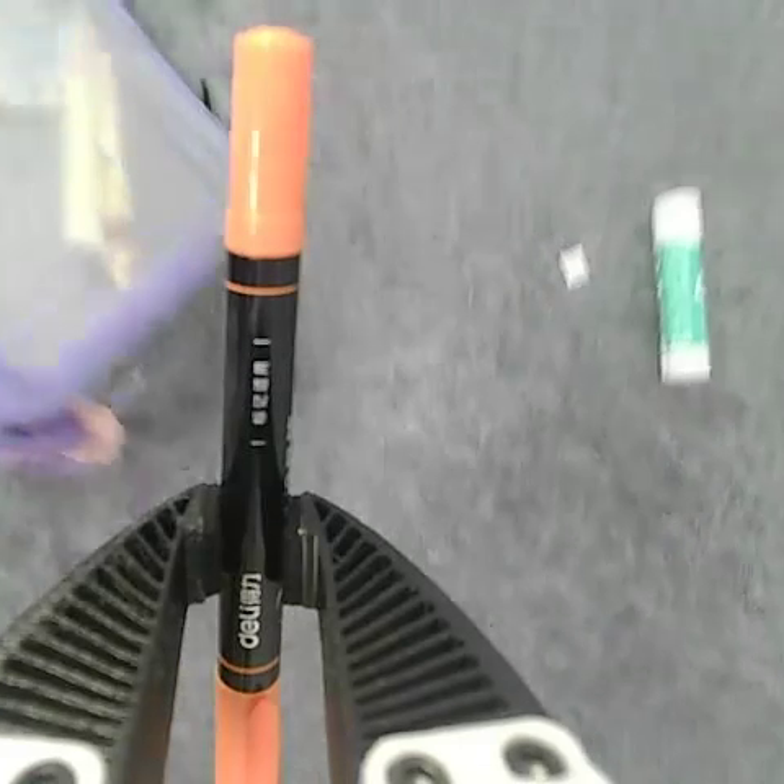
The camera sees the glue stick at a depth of 32.8 cm.
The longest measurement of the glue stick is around 9.3 cm.
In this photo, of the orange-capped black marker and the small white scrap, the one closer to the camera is the orange-capped black marker.
